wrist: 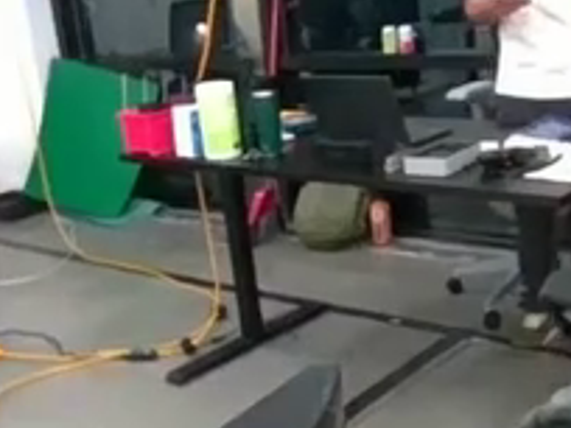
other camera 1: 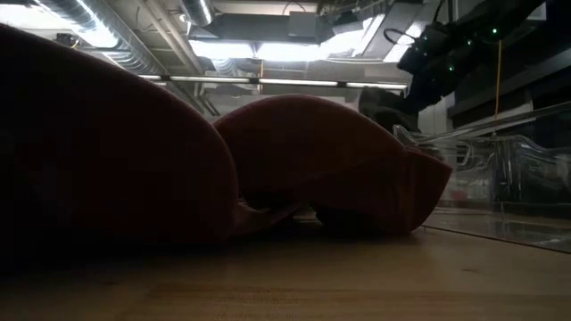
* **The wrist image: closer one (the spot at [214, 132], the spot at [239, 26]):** spot at [214, 132]
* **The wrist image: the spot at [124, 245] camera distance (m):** 5.2
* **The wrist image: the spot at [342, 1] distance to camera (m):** 4.6
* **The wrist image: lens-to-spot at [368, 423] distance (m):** 2.9
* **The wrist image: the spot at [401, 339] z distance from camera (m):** 3.5
